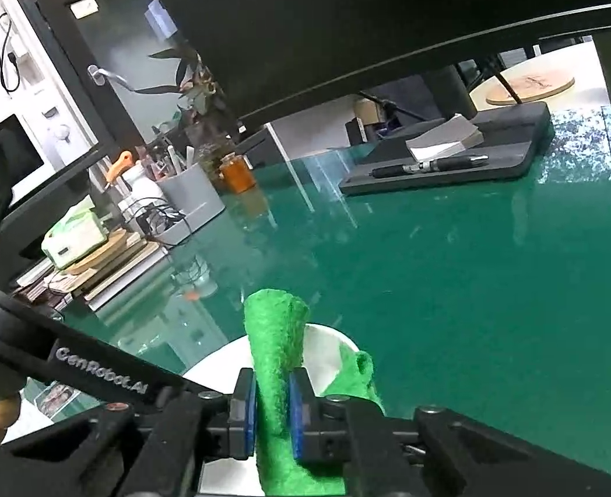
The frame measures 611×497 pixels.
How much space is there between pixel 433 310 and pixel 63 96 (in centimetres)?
109.6

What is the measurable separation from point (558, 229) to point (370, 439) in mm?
241

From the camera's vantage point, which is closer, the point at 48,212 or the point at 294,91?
the point at 294,91

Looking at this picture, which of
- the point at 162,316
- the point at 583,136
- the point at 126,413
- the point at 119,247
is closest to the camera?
the point at 126,413

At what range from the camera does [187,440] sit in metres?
0.073

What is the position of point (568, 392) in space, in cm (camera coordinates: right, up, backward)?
(11.7, -6.0, -15.7)

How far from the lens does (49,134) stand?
92.8 centimetres

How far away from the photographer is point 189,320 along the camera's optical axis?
39.8 cm

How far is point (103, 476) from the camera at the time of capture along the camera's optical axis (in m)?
0.062

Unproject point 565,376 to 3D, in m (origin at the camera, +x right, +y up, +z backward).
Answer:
(0.119, -0.055, -0.164)

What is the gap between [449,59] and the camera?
0.343m

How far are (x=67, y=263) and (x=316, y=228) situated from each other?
0.402 metres

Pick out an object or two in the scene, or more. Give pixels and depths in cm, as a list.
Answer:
- rolled green cloth (278,347): 13.4 cm

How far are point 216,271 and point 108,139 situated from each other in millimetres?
874

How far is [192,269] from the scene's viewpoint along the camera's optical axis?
51.8 cm

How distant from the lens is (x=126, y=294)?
560 mm

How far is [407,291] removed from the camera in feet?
0.919

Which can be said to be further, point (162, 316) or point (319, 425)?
point (162, 316)
